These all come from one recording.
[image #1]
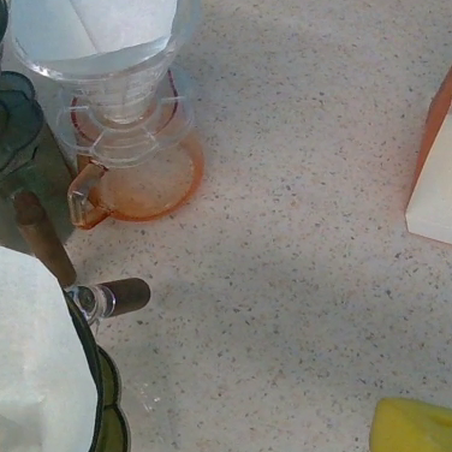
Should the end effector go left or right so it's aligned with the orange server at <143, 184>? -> left
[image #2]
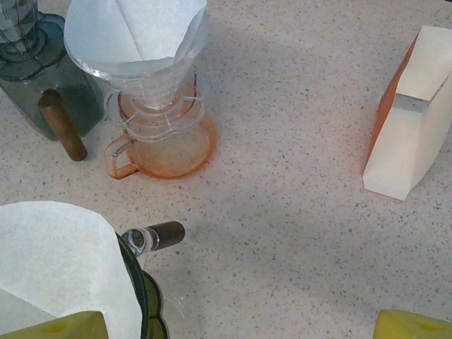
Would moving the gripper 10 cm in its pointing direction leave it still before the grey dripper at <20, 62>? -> yep
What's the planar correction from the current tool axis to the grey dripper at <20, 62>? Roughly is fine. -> left 20 cm / up 5 cm
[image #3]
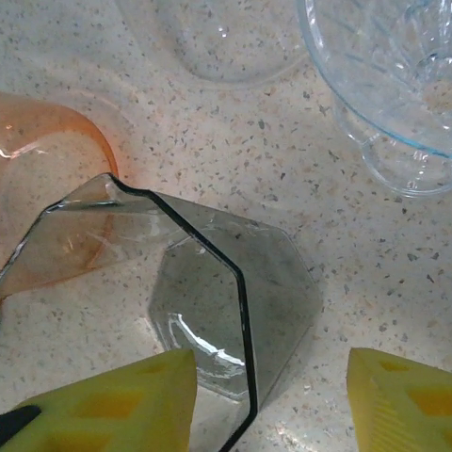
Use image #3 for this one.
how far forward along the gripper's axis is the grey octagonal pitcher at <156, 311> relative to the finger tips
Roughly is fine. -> 9 cm
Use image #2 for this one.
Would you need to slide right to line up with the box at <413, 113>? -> yep
